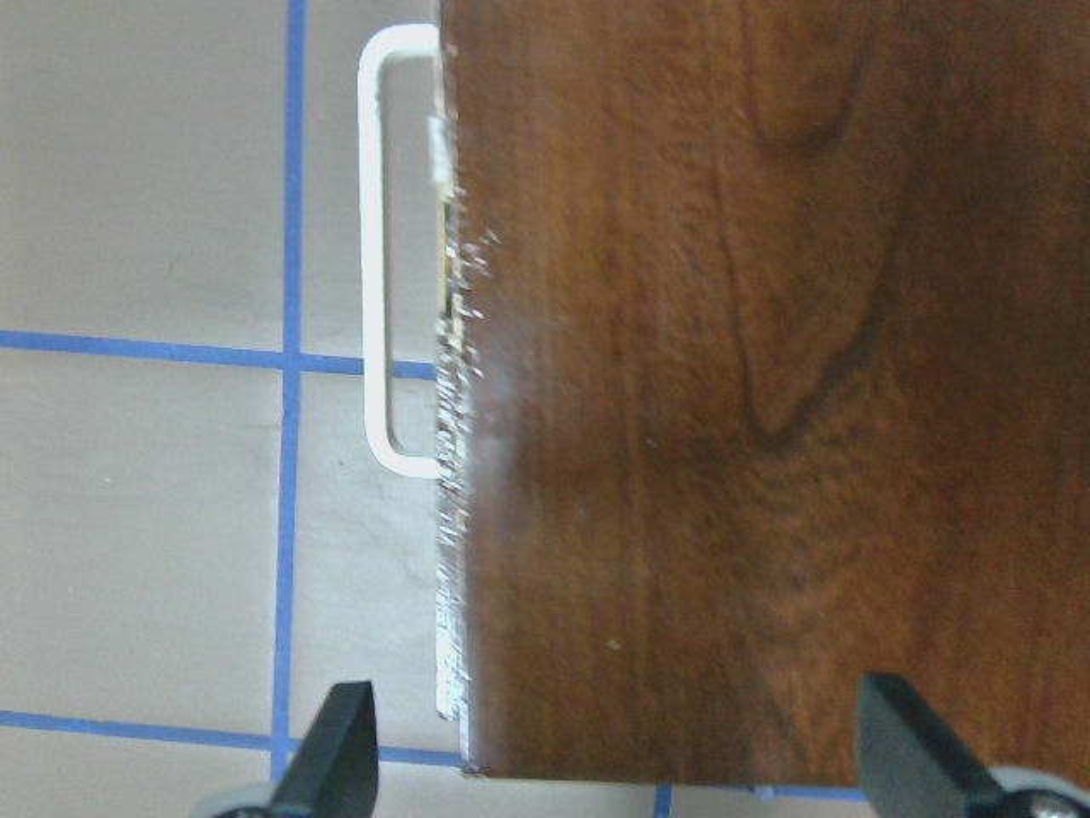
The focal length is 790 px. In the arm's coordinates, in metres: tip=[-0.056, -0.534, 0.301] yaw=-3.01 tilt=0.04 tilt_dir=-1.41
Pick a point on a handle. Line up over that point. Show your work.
Handle: at (395, 43)
Going straight down, the gripper lands at: (590, 567)
Error right in the picture ~ -0.066 m
Error up in the picture ~ 0.185 m
Picture right, in the arm's axes = (cos(yaw), sin(yaw)) = (cos(-3.01), sin(-3.01)) = (-0.991, -0.131)
Picture up, in the arm's axes = (-sin(yaw), cos(yaw)) = (0.131, -0.991)
Move = error right * picture right + error up * picture up = -0.066 * (-0.991, -0.131) + 0.185 * (0.131, -0.991) = (0.090, -0.175) m
Goal = tip + move = (-0.056, -0.534) + (0.090, -0.175) = (0.034, -0.709) m
Distance to move = sqrt(0.090**2 + (-0.175)**2) = 0.197 m
Already lined up (within 0.02 m)? 0.197 >= 0.02, so no
